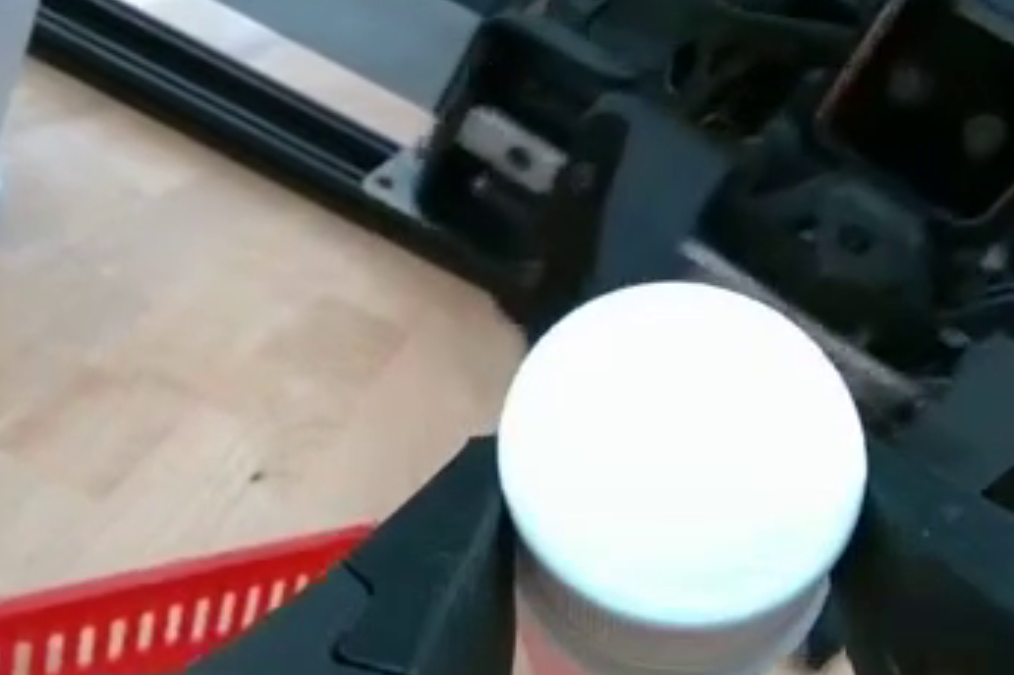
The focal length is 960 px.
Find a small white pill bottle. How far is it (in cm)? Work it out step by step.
Pixel: (676, 425)
Edges: (515, 523), (866, 479)
Apparent size = √((866 − 515)² + (523 − 479)²) = 354 px
Real size ≈ 3.3 cm
Distance from the camera = focal length × real size ÷ apparent size = 960 × 3.3 ÷ 354 = 8.9 cm
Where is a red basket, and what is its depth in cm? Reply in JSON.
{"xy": [107, 629], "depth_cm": 23.3}
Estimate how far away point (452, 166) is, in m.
0.23
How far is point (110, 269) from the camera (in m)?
0.40
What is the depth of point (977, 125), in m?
0.17
